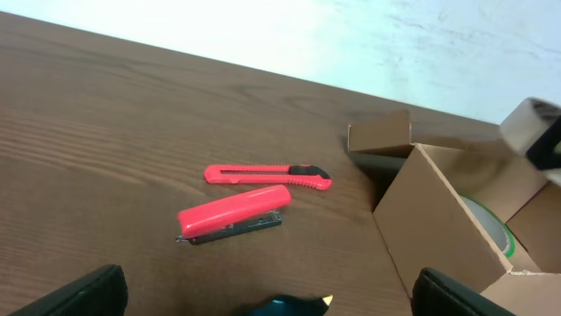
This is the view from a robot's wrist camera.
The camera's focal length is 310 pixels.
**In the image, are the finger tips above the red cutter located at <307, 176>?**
no

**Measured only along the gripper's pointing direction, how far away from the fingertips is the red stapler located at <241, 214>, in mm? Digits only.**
157

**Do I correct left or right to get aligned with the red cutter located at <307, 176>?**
right

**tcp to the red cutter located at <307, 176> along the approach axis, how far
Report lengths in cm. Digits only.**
25

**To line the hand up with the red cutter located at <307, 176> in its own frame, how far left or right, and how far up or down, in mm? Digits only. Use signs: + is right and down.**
[45, 90]

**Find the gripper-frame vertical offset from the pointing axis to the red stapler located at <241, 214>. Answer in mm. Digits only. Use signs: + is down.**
79

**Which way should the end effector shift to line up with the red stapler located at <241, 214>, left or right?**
left

